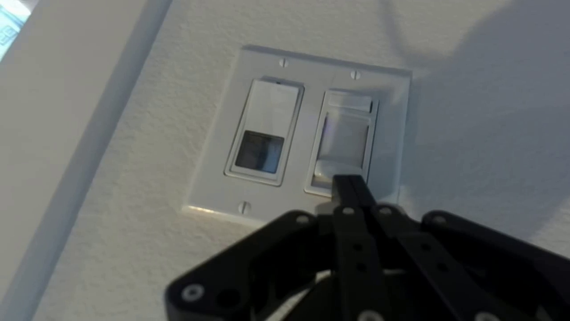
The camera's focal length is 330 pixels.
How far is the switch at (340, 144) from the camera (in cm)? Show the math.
True size ≈ 3.2 cm
Opposite edges: (314, 139), (371, 150)
Size in pixels = √((371 − 314)² + (150 − 139)²) = 58 px
Distance from the camera = focal length × true size ÷ size in pixels = 330 × 3.2 ÷ 58 = 18.2 cm
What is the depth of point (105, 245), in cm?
17.5
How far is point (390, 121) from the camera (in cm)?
19.2
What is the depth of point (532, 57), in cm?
21.4
